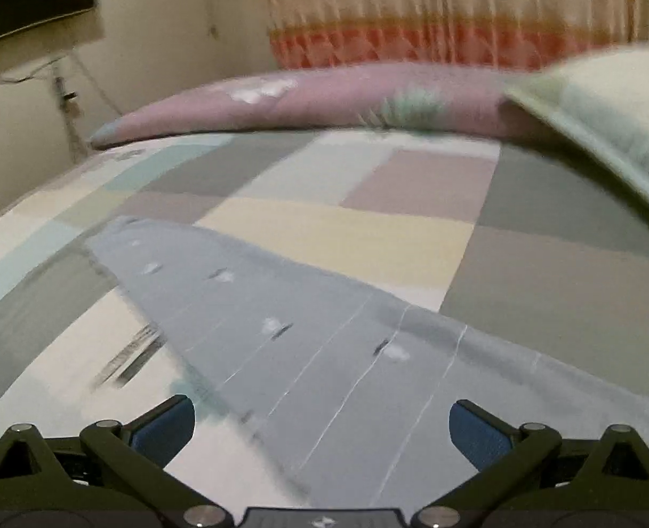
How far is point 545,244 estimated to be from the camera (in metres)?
0.375

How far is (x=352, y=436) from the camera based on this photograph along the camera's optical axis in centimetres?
23.6

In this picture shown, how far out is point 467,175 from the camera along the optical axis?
1.769 feet

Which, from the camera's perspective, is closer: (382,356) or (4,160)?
(382,356)

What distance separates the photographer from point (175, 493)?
2.23 inches

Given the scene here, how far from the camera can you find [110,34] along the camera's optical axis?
1603 mm

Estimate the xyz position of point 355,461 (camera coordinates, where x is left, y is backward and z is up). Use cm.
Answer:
(-1.9, -22.0, -11.9)

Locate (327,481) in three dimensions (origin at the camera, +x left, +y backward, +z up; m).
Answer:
(-0.002, -0.211, -0.128)

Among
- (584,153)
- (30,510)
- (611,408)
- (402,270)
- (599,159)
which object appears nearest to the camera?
(30,510)

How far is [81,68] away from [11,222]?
120.9 cm

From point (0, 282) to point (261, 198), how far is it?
0.472m

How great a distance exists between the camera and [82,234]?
1.909 feet

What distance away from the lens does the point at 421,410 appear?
243mm

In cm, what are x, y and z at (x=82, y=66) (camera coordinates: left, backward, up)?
(116.8, -152.2, 101.0)

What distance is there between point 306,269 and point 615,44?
220.8cm

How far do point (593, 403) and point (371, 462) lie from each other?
16.0 cm

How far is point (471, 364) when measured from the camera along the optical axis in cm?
26.7

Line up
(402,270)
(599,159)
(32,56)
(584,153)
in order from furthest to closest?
(32,56), (584,153), (599,159), (402,270)

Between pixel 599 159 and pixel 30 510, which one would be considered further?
pixel 599 159

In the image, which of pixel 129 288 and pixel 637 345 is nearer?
pixel 637 345

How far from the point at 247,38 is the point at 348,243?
8.493 feet

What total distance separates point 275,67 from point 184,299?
2.533 metres

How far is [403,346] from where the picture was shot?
11.56 inches
